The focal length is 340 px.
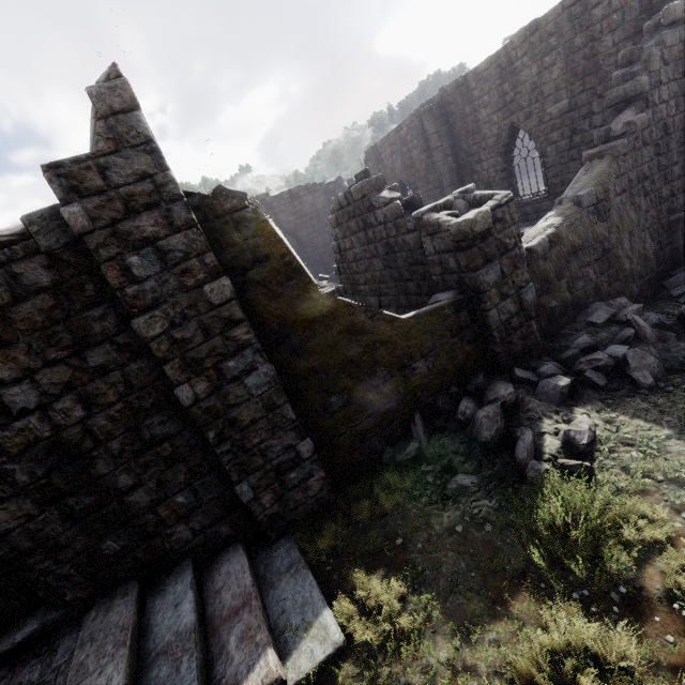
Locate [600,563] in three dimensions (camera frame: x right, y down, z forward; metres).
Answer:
(2.77, 2.37, 3.67)

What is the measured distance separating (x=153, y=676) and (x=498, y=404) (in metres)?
6.02

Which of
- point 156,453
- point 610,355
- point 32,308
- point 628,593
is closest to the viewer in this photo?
point 628,593

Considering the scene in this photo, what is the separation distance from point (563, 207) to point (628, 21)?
719 centimetres

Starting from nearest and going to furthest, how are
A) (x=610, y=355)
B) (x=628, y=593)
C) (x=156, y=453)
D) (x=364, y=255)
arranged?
(x=628, y=593), (x=156, y=453), (x=610, y=355), (x=364, y=255)

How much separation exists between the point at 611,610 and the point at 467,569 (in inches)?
57.2

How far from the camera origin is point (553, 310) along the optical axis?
8102 millimetres

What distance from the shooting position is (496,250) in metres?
6.69

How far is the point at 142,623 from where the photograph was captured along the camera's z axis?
4.67 meters

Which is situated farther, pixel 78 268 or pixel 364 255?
pixel 364 255

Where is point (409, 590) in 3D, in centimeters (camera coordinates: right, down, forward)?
(83, 308, 426)

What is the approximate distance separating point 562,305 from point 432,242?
12.7ft

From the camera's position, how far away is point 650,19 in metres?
9.91

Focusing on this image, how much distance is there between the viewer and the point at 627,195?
8891mm

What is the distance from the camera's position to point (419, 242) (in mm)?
8094

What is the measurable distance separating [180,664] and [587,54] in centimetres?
1823

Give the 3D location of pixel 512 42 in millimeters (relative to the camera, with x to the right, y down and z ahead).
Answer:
(6447, -11409, 13016)

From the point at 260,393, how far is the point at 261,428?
0.58 metres

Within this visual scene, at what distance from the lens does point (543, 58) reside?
40.9ft

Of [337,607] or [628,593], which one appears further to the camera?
[337,607]

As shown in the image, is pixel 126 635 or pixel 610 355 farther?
pixel 610 355

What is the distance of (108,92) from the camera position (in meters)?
4.02

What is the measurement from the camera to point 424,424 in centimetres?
666
